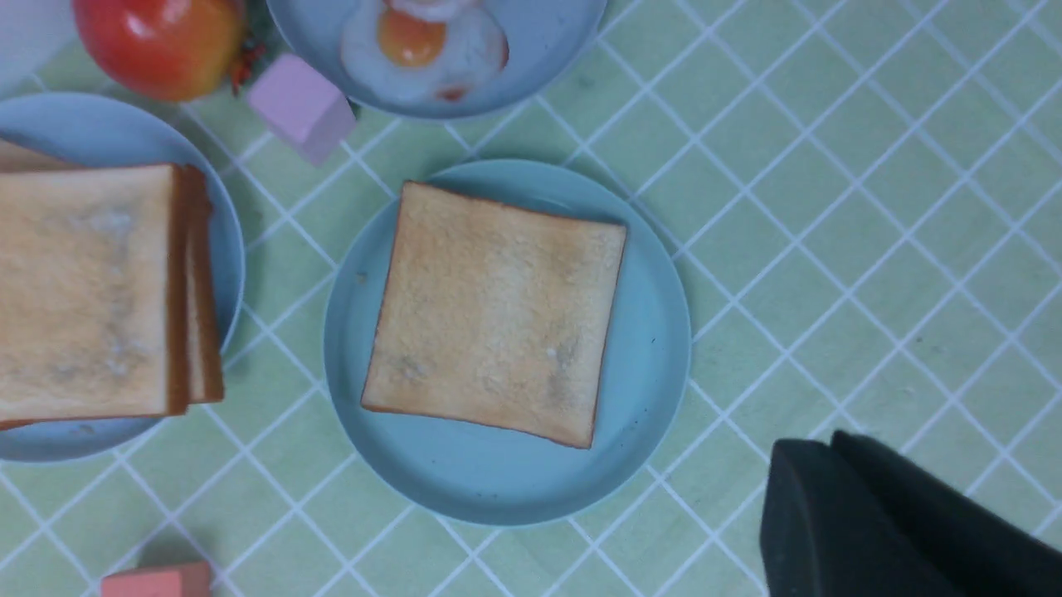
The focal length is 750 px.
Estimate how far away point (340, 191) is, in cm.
43.2
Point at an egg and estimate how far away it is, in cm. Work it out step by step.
Pixel: (421, 60)
Endpoints: (340, 48), (507, 60)
Apparent size = sqrt((507 - 340)**2 + (60 - 48)**2) = 167 px
Physical size ~ 9.8 cm
Distance from the camera = focal length * physical size / apparent size = 750 * 9.8 / 167 = 44.0 cm
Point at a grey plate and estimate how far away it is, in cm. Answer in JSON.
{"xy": [86, 129], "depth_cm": 41.0}
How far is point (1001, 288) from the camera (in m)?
0.438
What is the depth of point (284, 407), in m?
0.405
